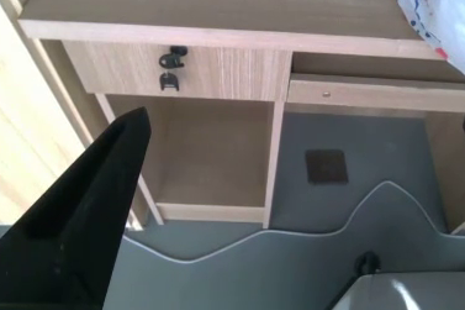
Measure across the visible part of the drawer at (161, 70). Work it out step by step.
Real size ≈ 27.2 cm
Endpoints: (74, 66), (287, 76)
Size in the image = √((287 - 74)² + (76 - 66)²) = 213 px
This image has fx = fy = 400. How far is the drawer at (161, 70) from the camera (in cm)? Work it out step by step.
Distance from the camera = focal length × real size / size in the image = 400 × 27.2 / 213 = 51.1 cm
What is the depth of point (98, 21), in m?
0.44
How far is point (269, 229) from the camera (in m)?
1.01
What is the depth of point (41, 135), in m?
0.62
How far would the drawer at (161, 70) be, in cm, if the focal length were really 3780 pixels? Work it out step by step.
Distance from the camera = focal length × real size / size in the image = 3780 × 27.2 / 213 = 482.7 cm
